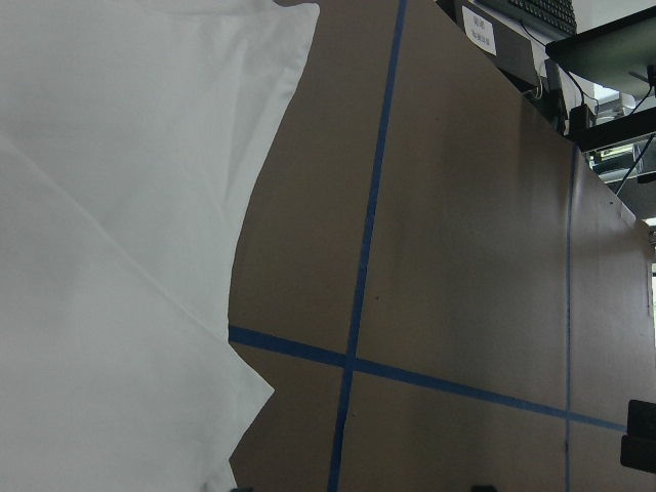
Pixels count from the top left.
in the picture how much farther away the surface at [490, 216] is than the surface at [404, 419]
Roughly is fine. 0.14 metres
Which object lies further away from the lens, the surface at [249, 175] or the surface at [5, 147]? the surface at [249, 175]
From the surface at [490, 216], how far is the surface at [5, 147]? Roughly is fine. 0.46 metres
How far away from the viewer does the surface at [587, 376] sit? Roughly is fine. 0.67 metres
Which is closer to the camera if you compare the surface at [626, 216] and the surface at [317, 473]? the surface at [317, 473]
